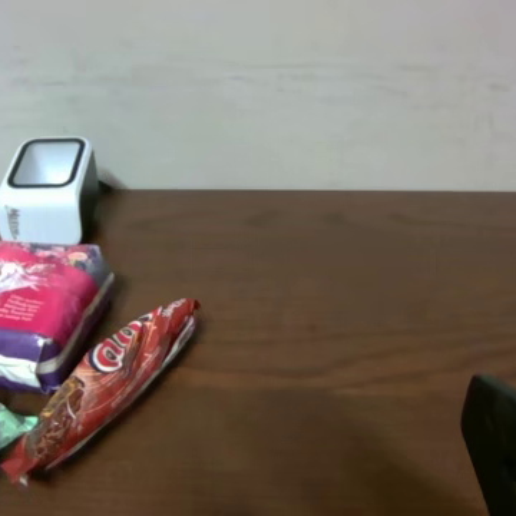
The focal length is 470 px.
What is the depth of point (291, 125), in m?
0.563
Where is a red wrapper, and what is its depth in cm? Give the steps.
Position in the image: (119, 366)
Edge pixels: (10, 477), (187, 299)
Apparent size = √((187 - 10)² + (477 - 299)²) = 251 px
Real size ≈ 15.7 cm
Depth = focal length × real size / apparent size = 470 × 15.7 / 251 = 29.4 cm
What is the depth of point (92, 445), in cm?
28.3
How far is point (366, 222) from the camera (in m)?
0.521
